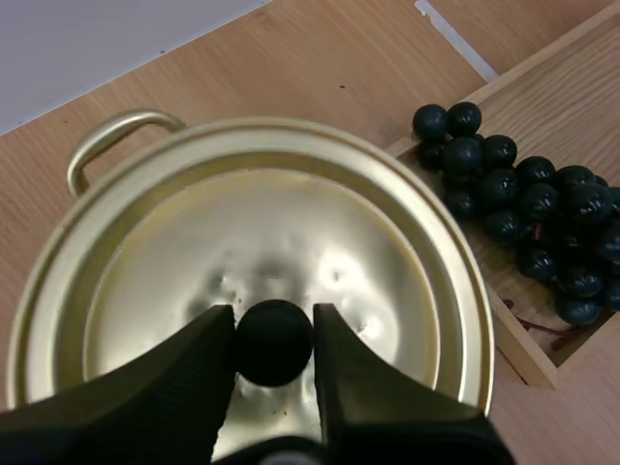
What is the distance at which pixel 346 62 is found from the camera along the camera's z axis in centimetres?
26.9

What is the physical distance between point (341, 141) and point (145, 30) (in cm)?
19.0

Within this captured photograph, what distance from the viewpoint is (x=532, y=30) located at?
0.294 meters

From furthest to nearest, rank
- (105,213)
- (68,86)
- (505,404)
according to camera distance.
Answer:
(68,86) > (505,404) > (105,213)

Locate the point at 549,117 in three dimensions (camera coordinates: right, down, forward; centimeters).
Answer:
(16.3, -8.0, 26.2)

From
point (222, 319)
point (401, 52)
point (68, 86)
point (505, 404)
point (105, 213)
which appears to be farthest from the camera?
point (401, 52)

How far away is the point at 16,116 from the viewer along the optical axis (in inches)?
9.13

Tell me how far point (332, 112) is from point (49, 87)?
0.183m

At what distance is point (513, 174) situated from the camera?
0.200 metres

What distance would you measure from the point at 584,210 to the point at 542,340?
8.3cm

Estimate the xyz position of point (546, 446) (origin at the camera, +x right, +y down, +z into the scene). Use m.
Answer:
(0.130, 0.122, 0.212)

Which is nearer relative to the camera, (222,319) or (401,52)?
(222,319)

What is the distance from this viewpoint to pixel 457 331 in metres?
0.152

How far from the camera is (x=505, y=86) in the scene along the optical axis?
24.7 centimetres

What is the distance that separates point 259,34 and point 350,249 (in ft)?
0.644

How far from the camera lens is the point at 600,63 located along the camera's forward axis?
0.917 ft

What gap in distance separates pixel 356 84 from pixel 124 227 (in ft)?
0.612

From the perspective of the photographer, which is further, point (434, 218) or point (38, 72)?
point (38, 72)

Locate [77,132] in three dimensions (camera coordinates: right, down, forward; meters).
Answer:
(-0.151, -0.063, 0.236)

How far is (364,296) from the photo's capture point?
0.152 m

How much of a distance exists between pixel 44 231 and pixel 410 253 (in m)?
0.207

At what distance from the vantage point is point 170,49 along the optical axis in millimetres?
256

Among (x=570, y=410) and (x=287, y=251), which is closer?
(x=287, y=251)
